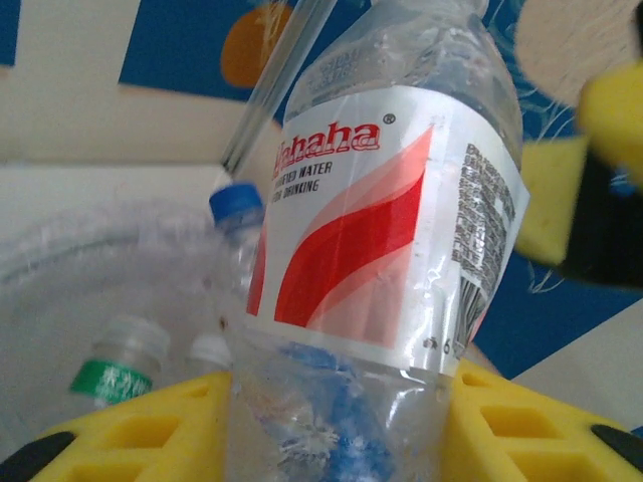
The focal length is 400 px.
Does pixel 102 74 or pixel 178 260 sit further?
pixel 102 74

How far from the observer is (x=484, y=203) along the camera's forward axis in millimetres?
77

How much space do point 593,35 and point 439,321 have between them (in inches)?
21.20

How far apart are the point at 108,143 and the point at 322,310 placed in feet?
2.250

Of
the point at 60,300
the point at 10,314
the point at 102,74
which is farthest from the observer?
the point at 102,74

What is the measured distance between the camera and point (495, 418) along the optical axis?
71 millimetres

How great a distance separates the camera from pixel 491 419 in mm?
71

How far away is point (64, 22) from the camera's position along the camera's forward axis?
47.3cm

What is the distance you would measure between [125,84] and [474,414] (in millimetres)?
656

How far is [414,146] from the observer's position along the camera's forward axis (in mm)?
73

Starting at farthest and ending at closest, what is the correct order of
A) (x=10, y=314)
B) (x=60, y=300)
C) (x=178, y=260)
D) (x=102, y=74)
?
(x=102, y=74)
(x=178, y=260)
(x=60, y=300)
(x=10, y=314)

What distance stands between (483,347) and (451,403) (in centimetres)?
59.8

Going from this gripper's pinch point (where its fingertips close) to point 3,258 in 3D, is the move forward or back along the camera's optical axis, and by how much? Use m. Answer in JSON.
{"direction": "forward", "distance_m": 0.064}

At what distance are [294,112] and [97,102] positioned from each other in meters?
0.609

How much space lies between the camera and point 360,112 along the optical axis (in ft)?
0.252

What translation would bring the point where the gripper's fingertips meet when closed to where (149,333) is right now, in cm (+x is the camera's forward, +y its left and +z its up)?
(13.9, 10.4, -2.0)

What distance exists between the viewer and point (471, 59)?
0.274 ft

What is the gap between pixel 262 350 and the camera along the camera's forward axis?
0.074 meters

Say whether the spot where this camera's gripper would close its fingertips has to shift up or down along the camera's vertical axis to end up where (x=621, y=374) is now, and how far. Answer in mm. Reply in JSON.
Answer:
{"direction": "down", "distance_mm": 134}

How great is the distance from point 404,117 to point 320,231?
2.7 cm

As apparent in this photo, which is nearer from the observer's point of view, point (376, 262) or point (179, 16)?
point (376, 262)

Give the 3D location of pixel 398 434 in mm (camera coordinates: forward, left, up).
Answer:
(65, -13, -32)

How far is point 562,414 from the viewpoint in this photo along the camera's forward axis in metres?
0.067

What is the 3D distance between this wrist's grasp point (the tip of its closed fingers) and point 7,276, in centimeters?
14.4

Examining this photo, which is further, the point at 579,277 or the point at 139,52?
the point at 139,52

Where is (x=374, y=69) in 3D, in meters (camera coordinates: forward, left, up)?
(0.080, -0.011, 0.035)

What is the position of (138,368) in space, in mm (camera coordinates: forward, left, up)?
(223, 105, -73)
